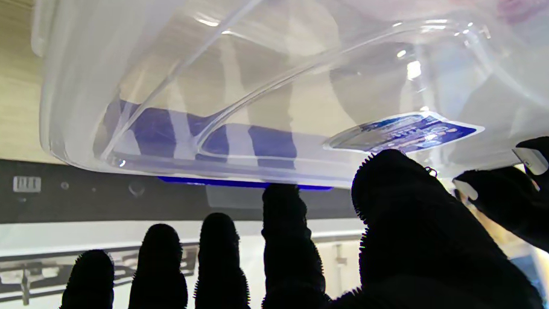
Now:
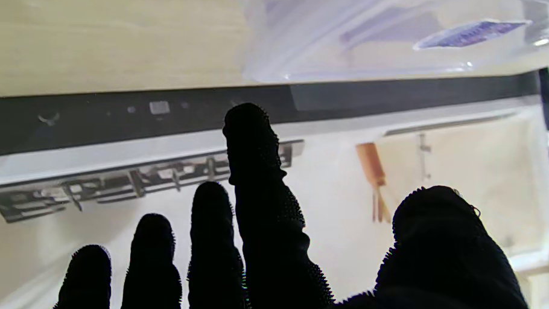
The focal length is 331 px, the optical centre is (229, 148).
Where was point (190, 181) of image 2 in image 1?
[47, 291]
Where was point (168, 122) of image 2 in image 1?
[34, 205]
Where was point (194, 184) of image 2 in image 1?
[52, 294]
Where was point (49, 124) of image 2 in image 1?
out of view
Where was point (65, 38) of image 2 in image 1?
out of view
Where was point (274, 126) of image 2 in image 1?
[178, 222]
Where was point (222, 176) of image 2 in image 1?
hidden
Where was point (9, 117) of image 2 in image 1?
out of view
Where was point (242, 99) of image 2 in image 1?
[144, 187]
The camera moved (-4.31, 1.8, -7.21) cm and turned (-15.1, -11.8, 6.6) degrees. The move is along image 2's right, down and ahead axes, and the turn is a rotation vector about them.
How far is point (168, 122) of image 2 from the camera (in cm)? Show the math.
Match in image 1: (34, 205)
Lens distortion: small
Without the rotation = (34, 205) rotated by (15.1, 11.8, -6.6) degrees = (121, 132)
Disparity in x = 121 - 168 = -47 px
Pixels from centre = 121 - 229 = -108 px
Depth = (focal length × move right - pixels from centre × move ahead) / disparity = (331 × (-4.31) - (-108) × (-7.21)) / (-47) = (-1426.61 - 778.68) / (-47) = -2205.29 / (-47) = 46.9 cm
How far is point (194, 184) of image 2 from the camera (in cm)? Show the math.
Match in image 1: (52, 294)
Lens distortion: small
Without the rotation = (52, 294) rotated by (15.1, 11.8, -6.6) degrees = (152, 204)
Disparity in x = 152 - 194 = -42 px
Pixels from centre = 152 - 229 = -77 px
Depth = (focal length × move right - pixels from centre × move ahead) / disparity = (331 × (-4.31) - (-77) × (-7.21)) / (-42) = (-1426.61 - 555.17) / (-42) = -1981.78 / (-42) = 47.2 cm
